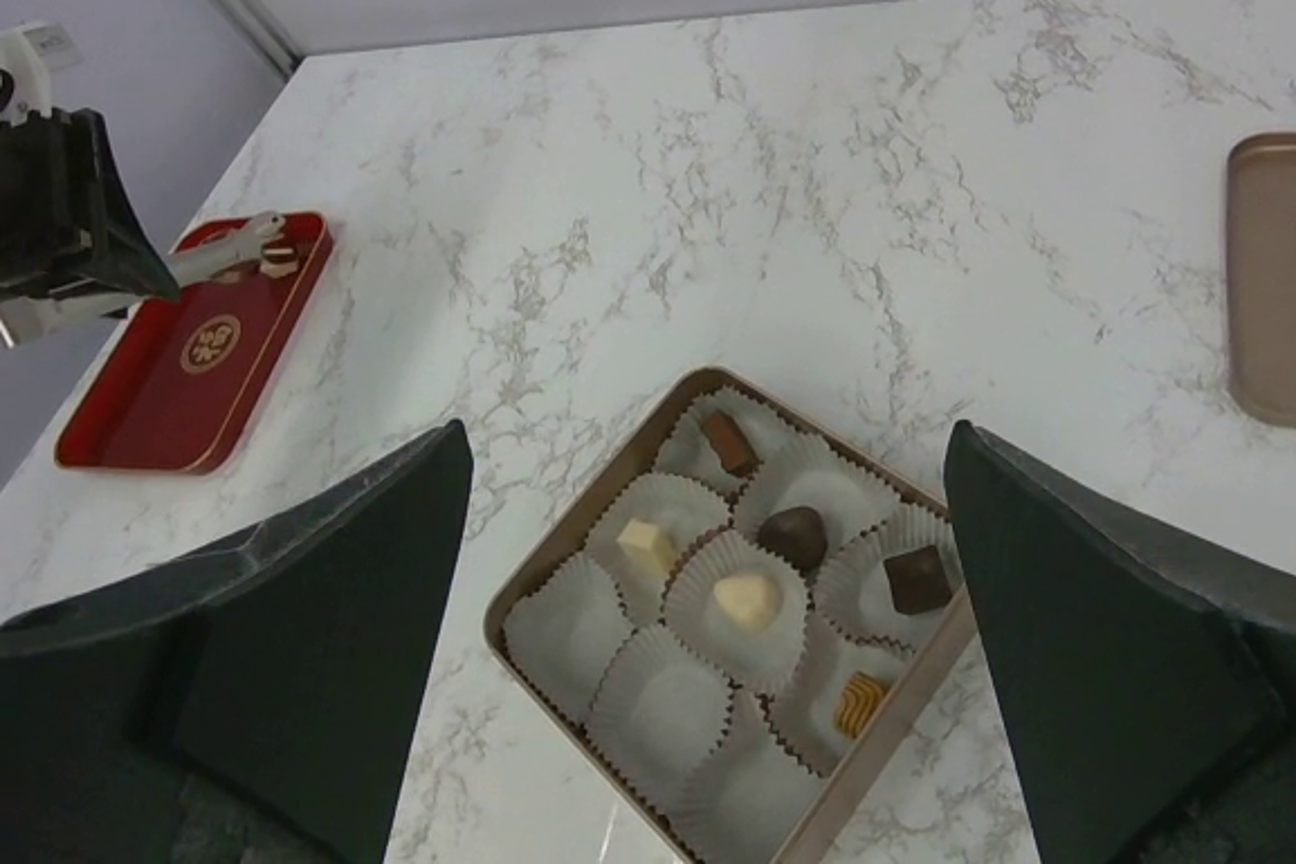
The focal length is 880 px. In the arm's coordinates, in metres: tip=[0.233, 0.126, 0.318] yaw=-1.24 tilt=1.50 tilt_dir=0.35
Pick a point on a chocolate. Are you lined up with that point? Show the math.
Chocolate: at (922, 589)
Where the gripper would land if lowered vertically: (929, 765)
Error right in the image ≈ 0.010 m
Error up in the image ≈ 0.072 m
Image right, in the arm's axes = (cos(yaw), sin(yaw)) = (cos(-1.24), sin(-1.24)) = (0.325, -0.946)
Image up, in the arm's axes = (-sin(yaw), cos(yaw)) = (0.946, 0.325)
Move = error right * image right + error up * image up = 0.010 * (0.325, -0.946) + 0.072 * (0.946, 0.325) = (0.071, 0.014) m
New position = tip + move = (0.233, 0.126) + (0.071, 0.014) = (0.304, 0.140) m
Length of the move = sqrt(0.071^2 + 0.014^2) = 0.072 m
Lined up (within 0.02 m)? 0.072 >= 0.02, so no
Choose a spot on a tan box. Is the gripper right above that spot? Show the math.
Tan box: at (820, 824)
Where the gripper would land if lowered vertically: (929, 765)
Error right in the image ≈ -0.043 m
Error up in the image ≈ -0.026 m
Image right, in the arm's axes = (cos(yaw), sin(yaw)) = (cos(-1.24), sin(-1.24)) = (0.325, -0.946)
Image up, in the arm's axes = (-sin(yaw), cos(yaw)) = (0.946, 0.325)
Move = error right * image right + error up * image up = -0.043 * (0.325, -0.946) + (-0.026) * (0.946, 0.325) = (-0.039, 0.032) m
New position = tip + move = (0.233, 0.126) + (-0.039, 0.032) = (0.194, 0.158) m
Length of the move = sqrt((-0.039)^2 + 0.032^2) = 0.050 m
Lined up (within 0.02 m)? 0.050 >= 0.02, so no
